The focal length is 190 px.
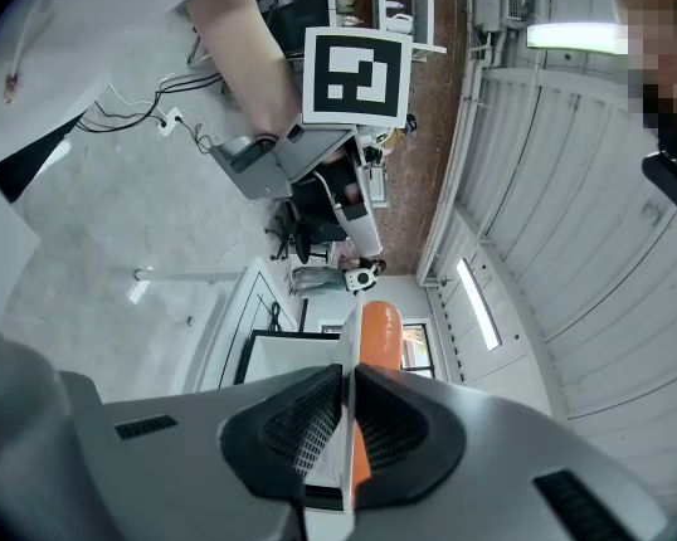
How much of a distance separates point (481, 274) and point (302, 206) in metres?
2.839

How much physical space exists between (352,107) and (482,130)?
3.085m

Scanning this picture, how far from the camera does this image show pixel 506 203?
164.4 centimetres

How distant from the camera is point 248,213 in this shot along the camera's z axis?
1.935 meters

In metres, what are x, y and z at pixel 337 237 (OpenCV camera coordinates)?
(-0.010, -0.476, 2.682)

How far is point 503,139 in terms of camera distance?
147.7 centimetres

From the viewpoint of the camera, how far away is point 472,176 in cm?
224.8

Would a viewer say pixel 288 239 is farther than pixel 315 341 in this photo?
Yes

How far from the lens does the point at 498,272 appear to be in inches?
66.61

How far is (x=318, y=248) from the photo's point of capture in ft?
9.463

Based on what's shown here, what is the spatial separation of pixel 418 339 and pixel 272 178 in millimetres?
4057

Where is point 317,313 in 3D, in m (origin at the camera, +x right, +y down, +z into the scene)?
(-0.436, 0.906, 3.902)

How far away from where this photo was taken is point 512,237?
63.22 inches

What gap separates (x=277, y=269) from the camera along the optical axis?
2.703 meters

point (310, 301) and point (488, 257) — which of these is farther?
point (310, 301)

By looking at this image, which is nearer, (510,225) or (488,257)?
(510,225)

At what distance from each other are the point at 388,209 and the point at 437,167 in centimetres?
101.3

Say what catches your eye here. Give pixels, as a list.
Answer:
- carrot [379, 330]
